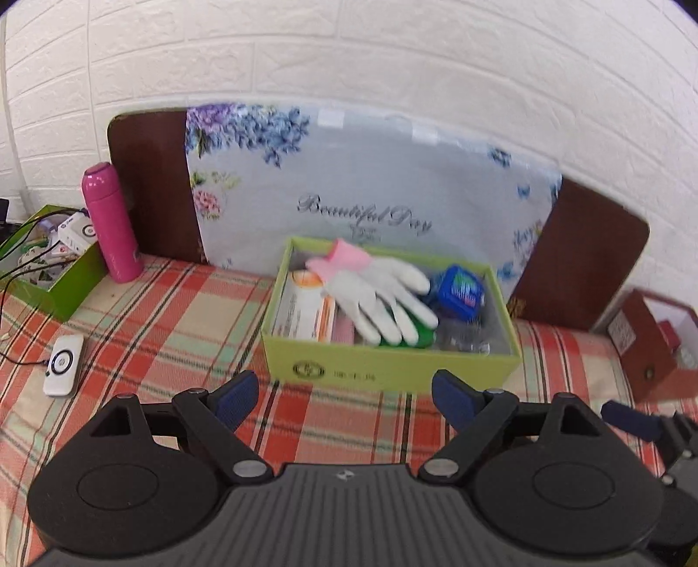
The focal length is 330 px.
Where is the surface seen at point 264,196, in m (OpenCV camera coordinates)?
(-0.104, -0.129, 0.400)

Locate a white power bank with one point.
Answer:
(64, 359)

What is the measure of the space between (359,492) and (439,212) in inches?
14.86

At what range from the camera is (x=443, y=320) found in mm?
352

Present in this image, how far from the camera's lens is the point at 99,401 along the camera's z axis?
29.9 cm

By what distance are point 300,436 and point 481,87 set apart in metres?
0.44

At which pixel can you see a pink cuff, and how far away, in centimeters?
(347, 257), 40.2 centimeters

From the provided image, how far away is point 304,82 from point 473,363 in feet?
1.21

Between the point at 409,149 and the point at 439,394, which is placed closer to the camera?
the point at 439,394

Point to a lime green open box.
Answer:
[393,367]

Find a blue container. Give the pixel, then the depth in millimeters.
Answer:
[460, 290], 371 millimeters

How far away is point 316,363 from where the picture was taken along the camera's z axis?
1.090ft

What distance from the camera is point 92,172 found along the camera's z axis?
333 mm

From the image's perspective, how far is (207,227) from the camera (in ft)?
1.46

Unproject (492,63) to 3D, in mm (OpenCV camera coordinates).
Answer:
(166, -259, 265)

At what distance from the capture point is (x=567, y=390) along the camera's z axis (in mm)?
381

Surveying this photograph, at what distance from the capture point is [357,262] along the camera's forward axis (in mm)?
400

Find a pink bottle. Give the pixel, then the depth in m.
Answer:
(112,221), 0.387 m

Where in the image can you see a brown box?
[650, 344]

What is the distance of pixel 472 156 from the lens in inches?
12.94

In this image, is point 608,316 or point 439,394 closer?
point 439,394

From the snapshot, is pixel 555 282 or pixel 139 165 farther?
pixel 555 282

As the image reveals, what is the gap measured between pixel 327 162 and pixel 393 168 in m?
0.08
